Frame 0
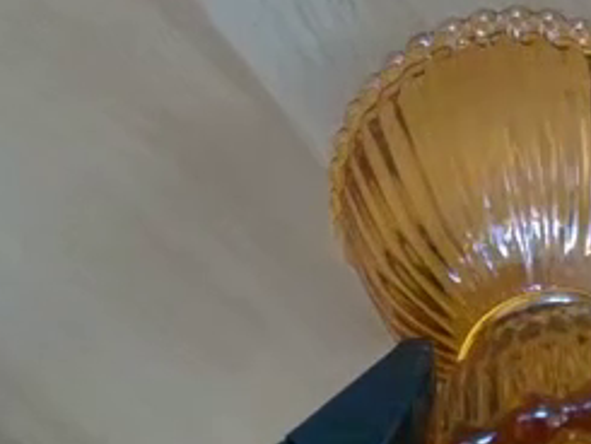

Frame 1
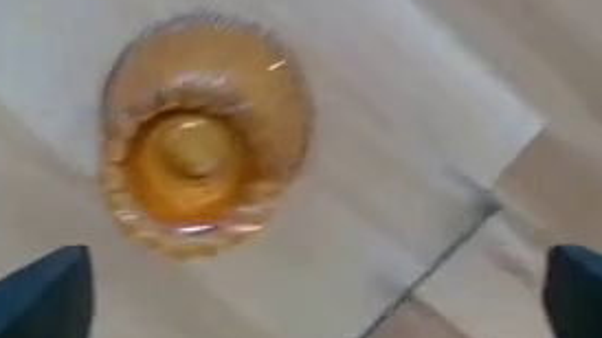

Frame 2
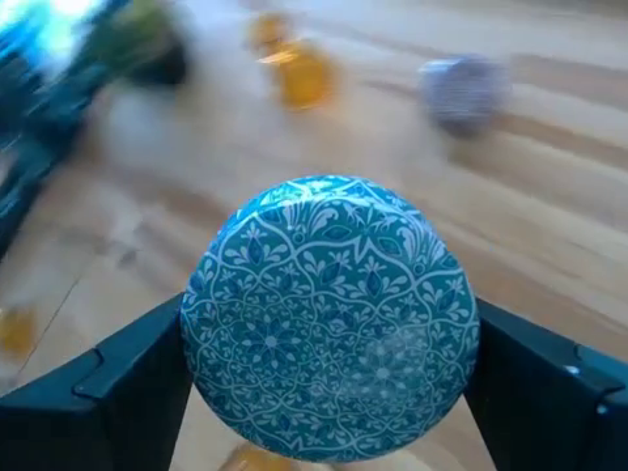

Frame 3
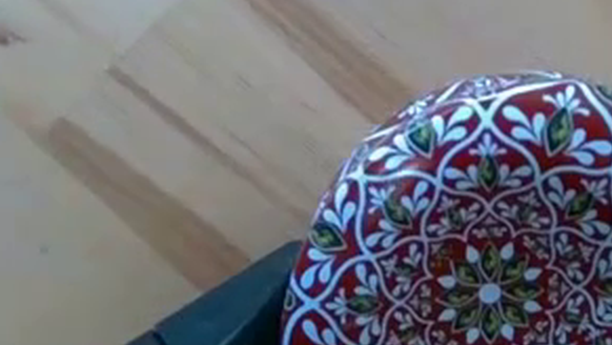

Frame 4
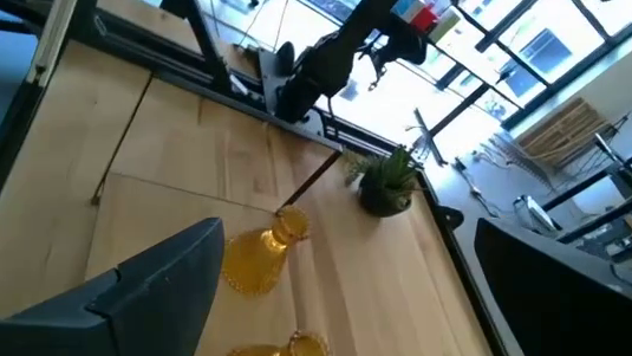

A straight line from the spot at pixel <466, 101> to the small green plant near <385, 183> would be 121 in long.
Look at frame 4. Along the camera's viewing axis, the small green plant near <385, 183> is 26 in out.
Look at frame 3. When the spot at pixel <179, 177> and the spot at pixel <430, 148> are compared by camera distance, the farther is the spot at pixel <179, 177>.
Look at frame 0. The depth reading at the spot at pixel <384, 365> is 4 in.
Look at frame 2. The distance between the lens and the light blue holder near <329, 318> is 3 in.
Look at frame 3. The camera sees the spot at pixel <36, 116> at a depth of 5 in.
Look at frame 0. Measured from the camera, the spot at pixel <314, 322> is 8 in away.
